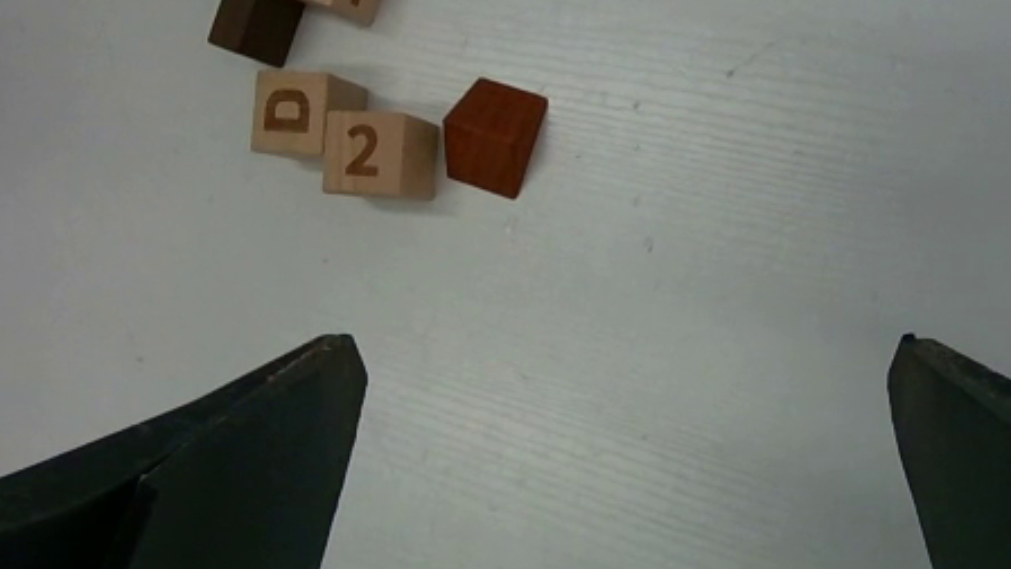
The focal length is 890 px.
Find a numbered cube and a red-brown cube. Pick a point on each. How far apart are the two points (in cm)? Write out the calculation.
Numbered cube: at (380, 150), depth ≈ 31.2 cm
Red-brown cube: at (495, 123), depth ≈ 31.7 cm
Offset across the image ≈ 4.1 cm
Depth offset = 31.7 - 31.2 = 0.5 cm
Total distance = √(offset across the image² + depth offset²) = √(4.1² + 0.5²) = 4.1 cm
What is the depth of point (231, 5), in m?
0.33
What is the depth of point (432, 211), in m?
0.34
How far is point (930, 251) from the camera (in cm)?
30.3
